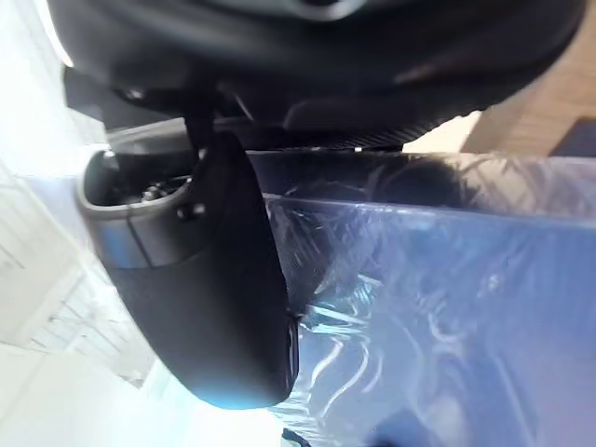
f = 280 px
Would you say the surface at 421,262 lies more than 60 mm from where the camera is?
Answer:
yes
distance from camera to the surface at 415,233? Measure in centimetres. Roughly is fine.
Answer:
It's 7 cm away.
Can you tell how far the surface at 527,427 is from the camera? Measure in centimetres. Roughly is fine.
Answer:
It's 11 cm away.
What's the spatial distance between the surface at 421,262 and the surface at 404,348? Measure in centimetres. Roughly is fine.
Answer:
About 4 cm apart.
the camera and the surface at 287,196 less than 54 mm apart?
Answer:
no
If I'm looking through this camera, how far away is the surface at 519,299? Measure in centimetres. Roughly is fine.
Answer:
Estimated at 7 cm.
